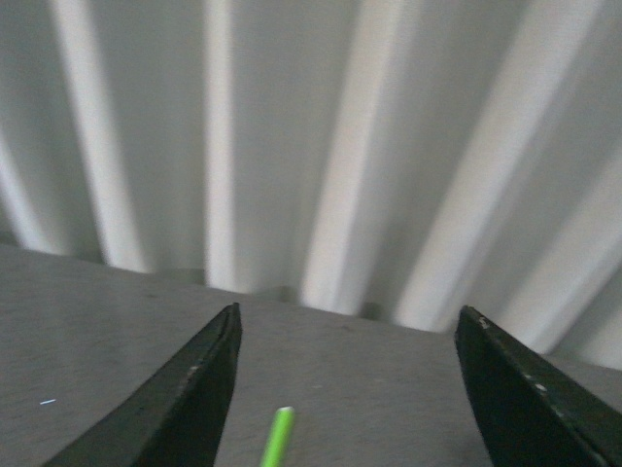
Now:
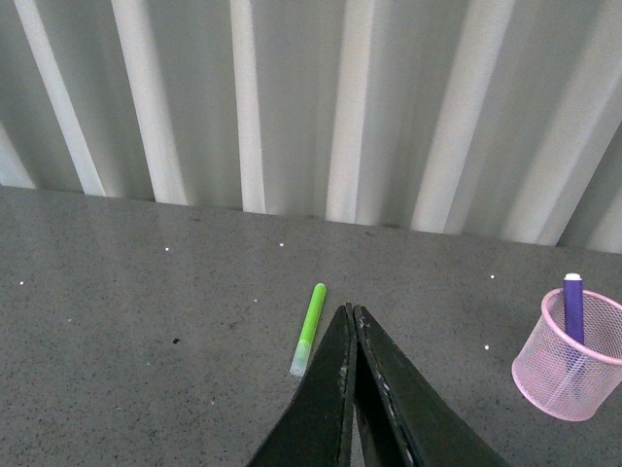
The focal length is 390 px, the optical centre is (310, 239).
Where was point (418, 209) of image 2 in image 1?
[404, 302]
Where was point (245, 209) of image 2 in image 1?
[210, 283]
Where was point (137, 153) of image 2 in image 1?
[88, 210]
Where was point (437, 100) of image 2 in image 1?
[437, 196]
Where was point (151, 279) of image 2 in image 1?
[82, 387]
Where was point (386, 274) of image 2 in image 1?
[363, 391]
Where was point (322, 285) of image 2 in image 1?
[290, 408]
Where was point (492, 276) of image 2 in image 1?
hidden
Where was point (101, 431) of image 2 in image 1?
out of view
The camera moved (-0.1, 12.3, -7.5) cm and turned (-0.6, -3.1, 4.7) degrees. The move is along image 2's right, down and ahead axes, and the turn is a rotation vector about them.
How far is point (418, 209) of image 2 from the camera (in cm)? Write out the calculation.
Same point in image 1: (404, 302)
Lens distortion: small
With the camera's turn undone = (404, 302) rotated by (0.6, 3.1, -4.7) degrees = (431, 290)
Disparity in y = 290 − 209 = 81 px
Pixels from centre = 290 − 239 = 51 px
Depth = (focal length × move down − pixels from centre × move ahead) ÷ disparity = (390 × 12.3 − 51 × (-7.5)) ÷ 81 = (4797 − (-382.5)) ÷ 81 = 5179.5 ÷ 81 = 63.9 cm
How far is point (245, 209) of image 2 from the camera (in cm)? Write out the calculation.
Same point in image 1: (210, 283)
Lens distortion: small
With the camera's turn undone = (210, 283) rotated by (0.6, 3.1, -4.7) degrees = (236, 285)
Disparity in y = 285 − 209 = 76 px
Pixels from centre = 285 − 239 = 46 px
Depth = (focal length × move down − pixels from centre × move ahead) ÷ disparity = (390 × 12.3 − 46 × (-7.5)) ÷ 76 = (4797 − (-345)) ÷ 76 = 5142 ÷ 76 = 67.7 cm
